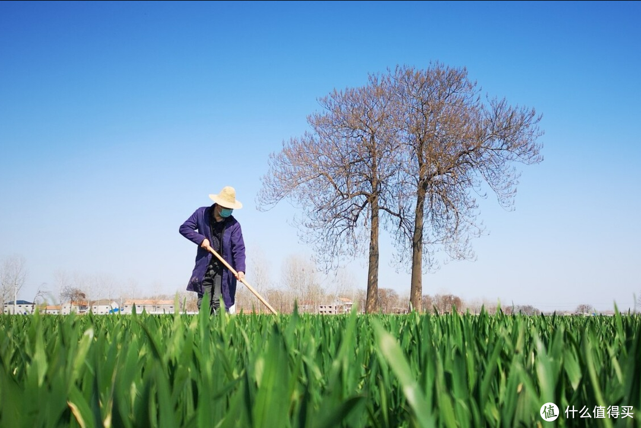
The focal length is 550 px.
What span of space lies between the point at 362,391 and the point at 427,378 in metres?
0.13

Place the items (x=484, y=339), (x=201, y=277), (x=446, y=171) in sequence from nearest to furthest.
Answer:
(x=484, y=339) → (x=201, y=277) → (x=446, y=171)

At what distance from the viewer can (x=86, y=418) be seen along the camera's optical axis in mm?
841

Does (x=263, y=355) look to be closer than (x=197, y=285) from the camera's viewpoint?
Yes

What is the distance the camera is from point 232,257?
768cm

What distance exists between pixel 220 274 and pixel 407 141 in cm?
1352

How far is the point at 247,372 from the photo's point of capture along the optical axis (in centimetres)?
78

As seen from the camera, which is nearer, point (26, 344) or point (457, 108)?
point (26, 344)

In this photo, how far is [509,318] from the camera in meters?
3.13

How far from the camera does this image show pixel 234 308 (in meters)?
6.45

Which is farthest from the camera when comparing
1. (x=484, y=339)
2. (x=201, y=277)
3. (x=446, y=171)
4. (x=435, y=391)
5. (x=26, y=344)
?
(x=446, y=171)

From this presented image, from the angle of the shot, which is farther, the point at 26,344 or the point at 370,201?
the point at 370,201

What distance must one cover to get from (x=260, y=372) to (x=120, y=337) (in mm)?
1237

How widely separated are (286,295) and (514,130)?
22.5 metres

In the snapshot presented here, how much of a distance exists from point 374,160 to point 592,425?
19938 millimetres

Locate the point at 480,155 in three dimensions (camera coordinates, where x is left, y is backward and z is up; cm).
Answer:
(-596, -2048, 218)

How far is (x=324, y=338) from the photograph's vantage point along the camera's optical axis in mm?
1688

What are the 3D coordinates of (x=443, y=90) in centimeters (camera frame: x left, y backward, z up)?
(-453, -2031, 457)

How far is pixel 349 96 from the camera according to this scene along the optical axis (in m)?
21.0

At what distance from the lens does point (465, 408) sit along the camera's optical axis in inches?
33.7

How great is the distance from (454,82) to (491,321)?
62.4 feet

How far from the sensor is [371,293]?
823 inches

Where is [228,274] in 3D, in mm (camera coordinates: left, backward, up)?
(1295, -7711, -853)
